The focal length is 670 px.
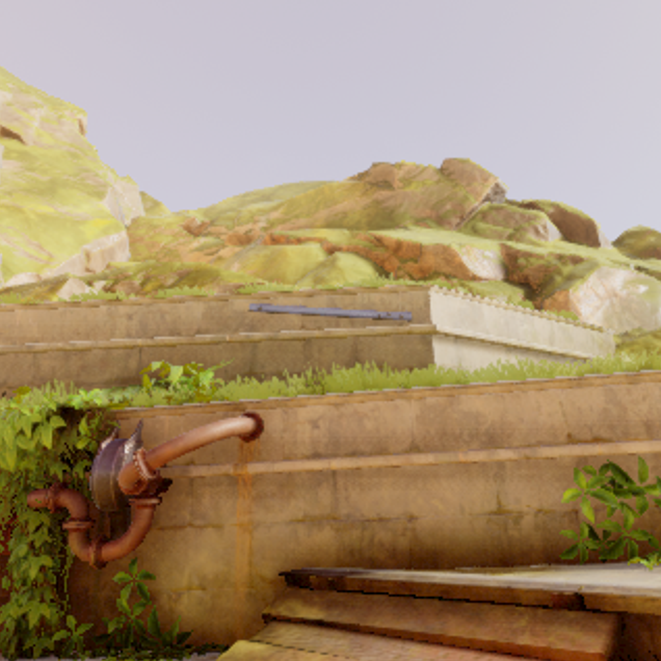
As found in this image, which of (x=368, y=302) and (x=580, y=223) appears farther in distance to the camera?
(x=580, y=223)

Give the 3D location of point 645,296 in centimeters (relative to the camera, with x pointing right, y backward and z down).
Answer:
(722, -1478, -83)

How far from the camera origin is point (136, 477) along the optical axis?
557cm

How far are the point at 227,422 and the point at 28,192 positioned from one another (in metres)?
16.1

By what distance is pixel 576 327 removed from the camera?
10.5m

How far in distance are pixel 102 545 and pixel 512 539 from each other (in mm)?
3352

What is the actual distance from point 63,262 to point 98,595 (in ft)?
43.7

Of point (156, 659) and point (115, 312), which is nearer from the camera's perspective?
point (156, 659)

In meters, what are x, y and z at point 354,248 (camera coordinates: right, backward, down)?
(0.65, -16.76, -2.16)

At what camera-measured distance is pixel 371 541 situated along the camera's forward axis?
18.6ft

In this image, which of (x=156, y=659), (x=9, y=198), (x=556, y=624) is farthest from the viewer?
(x=9, y=198)

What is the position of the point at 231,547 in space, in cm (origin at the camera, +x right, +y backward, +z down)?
(-80, -596, 177)

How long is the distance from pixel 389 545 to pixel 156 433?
2.31 m

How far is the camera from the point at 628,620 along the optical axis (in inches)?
154

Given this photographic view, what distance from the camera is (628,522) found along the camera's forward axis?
5.17 m

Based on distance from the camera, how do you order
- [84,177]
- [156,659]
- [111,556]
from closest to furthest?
[156,659] → [111,556] → [84,177]

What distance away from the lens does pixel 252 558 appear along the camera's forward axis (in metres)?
5.90

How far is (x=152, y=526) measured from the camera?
6171mm

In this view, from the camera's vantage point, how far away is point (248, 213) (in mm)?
21469

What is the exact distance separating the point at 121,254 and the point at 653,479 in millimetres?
17647

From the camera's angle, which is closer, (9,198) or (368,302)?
(368,302)

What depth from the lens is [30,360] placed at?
27.7 feet

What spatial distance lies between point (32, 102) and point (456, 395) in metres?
21.1
